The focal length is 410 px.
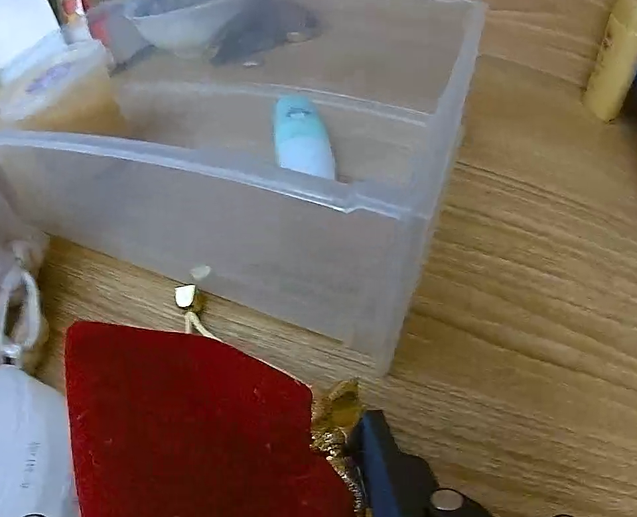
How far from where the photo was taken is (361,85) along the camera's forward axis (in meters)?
0.227

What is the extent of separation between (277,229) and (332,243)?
0.015 meters

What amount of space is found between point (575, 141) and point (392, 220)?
0.220 meters

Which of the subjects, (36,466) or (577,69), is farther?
(577,69)

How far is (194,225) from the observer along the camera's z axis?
0.373 feet

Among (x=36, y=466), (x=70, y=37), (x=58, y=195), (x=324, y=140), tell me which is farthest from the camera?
(x=70, y=37)

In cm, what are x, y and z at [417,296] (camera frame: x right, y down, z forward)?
(3.8, 1.4, 15.2)

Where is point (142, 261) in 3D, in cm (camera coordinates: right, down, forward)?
(-7.3, 0.0, 16.1)

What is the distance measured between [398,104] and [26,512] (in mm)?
249

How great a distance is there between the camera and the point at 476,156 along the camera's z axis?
0.669 ft

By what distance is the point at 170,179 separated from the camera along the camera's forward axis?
3.80 inches

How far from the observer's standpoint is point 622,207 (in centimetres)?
18.3

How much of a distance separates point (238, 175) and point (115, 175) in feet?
0.152

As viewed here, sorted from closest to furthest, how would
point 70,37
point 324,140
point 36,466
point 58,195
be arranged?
1. point 36,466
2. point 58,195
3. point 324,140
4. point 70,37

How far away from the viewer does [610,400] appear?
12.1 centimetres

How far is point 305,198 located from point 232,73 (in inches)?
8.93

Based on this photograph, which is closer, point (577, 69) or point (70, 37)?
point (70, 37)

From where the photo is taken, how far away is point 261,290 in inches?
5.21

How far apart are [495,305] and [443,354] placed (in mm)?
32

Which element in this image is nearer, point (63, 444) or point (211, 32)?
point (63, 444)

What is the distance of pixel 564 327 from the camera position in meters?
0.141

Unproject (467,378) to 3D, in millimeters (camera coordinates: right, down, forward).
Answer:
(52, 40, 131)

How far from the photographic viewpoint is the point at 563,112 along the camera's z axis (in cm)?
23.8
